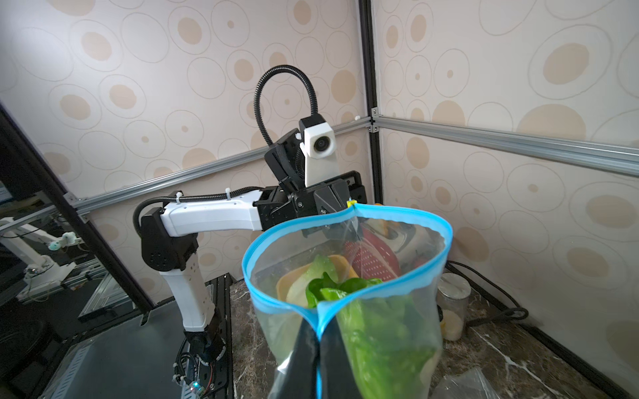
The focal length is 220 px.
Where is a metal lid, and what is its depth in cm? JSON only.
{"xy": [453, 286], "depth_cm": 51.0}
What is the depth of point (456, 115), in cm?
59.0
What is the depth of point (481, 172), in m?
0.581
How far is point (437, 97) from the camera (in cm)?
62.3
